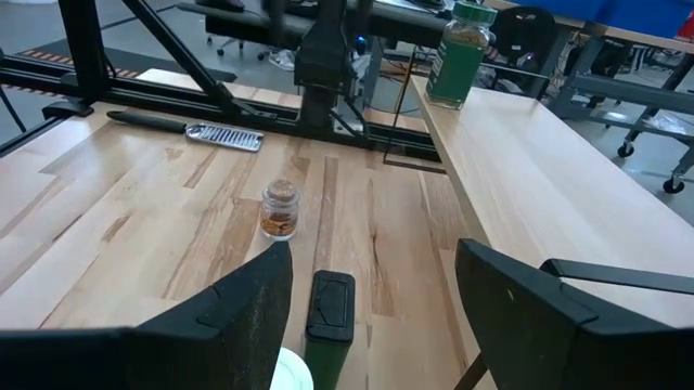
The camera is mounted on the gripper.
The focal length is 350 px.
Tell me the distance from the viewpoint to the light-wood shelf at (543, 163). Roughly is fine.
Approximately 34 cm

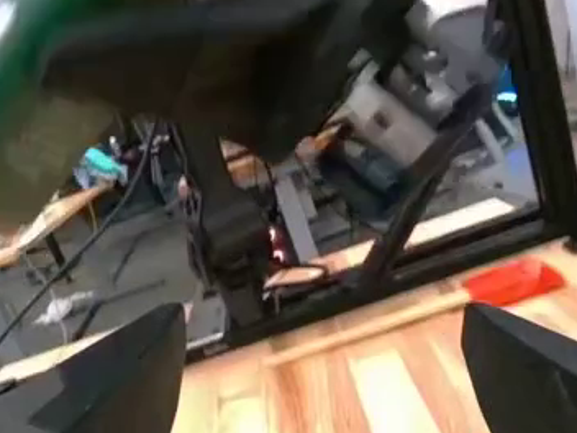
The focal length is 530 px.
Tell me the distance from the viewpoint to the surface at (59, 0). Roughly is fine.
Approximately 10 cm

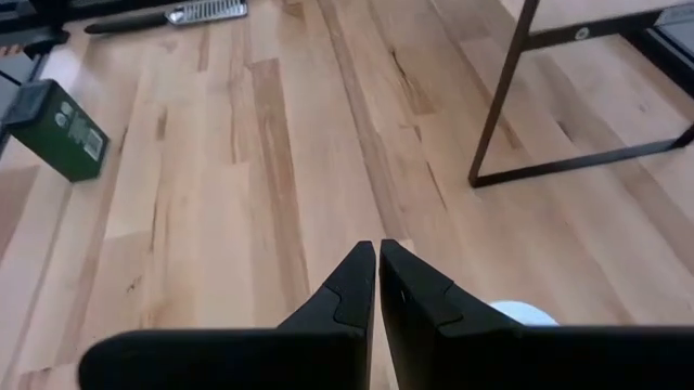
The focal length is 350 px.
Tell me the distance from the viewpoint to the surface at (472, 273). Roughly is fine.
Approximately 27 cm

